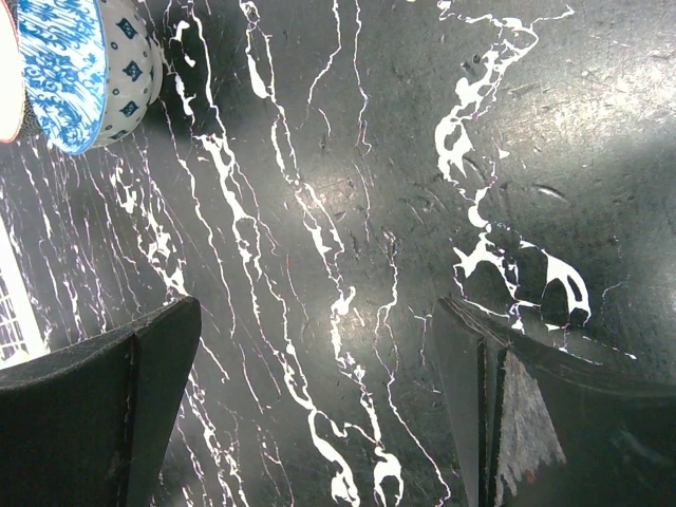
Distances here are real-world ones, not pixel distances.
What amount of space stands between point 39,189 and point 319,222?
1.307ft

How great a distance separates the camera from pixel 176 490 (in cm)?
41.3

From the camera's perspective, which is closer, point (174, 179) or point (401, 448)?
point (401, 448)

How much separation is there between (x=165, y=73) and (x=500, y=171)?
0.24m

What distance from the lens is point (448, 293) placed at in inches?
7.77

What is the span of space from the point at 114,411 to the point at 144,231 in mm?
289

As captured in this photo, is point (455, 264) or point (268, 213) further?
point (268, 213)

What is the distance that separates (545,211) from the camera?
16.5 centimetres

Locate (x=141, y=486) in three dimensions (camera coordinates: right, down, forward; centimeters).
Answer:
(-4.8, 5.6, 10.0)

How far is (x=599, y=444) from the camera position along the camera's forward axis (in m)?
0.06

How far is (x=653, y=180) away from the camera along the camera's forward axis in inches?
5.62

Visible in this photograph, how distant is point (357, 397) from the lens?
0.803 feet

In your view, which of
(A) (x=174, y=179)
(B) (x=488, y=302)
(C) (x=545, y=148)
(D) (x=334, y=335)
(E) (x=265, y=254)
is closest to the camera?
(C) (x=545, y=148)

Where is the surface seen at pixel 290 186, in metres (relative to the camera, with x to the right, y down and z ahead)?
(-0.028, -0.041, 0.241)

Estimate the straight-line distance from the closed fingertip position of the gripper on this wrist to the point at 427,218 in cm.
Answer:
7.6

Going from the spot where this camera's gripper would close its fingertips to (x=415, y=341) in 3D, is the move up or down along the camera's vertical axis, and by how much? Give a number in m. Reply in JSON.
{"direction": "down", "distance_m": 0.026}

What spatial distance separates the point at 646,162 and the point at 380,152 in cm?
10.7

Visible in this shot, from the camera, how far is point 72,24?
0.29 metres

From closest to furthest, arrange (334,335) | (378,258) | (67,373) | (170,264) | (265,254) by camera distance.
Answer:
(67,373) < (378,258) < (334,335) < (265,254) < (170,264)

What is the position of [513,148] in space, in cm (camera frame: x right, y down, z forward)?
(7.1, -4.4, 16.7)

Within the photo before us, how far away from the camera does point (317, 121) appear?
0.725 feet

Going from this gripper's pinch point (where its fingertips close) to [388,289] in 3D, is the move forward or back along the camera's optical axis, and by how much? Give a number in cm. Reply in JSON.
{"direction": "forward", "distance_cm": 6.7}

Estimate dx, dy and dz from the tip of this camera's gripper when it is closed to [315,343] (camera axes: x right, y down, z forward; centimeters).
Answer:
(-0.6, 3.6, 10.7)

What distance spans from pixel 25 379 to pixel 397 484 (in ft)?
0.72

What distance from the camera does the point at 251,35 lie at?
0.23 meters
